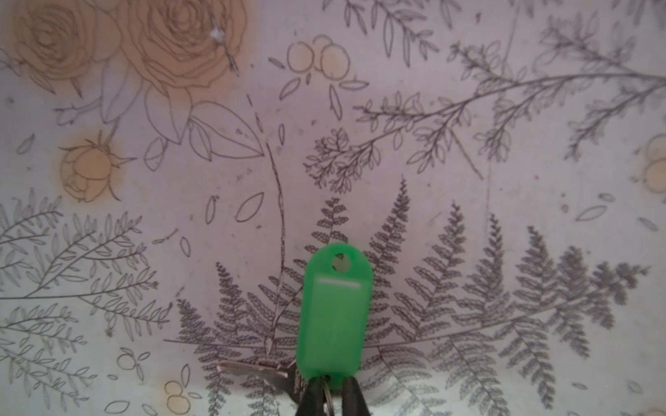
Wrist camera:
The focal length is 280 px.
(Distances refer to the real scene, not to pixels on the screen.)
distance from the spot at (357, 378) to the spot at (285, 262) is roughly 5 centimetres
The depth at the spot at (663, 32) is 8 centimetres.
The Euclidean distance from the spot at (502, 309) to the spot at (352, 26) measures 10 centimetres.
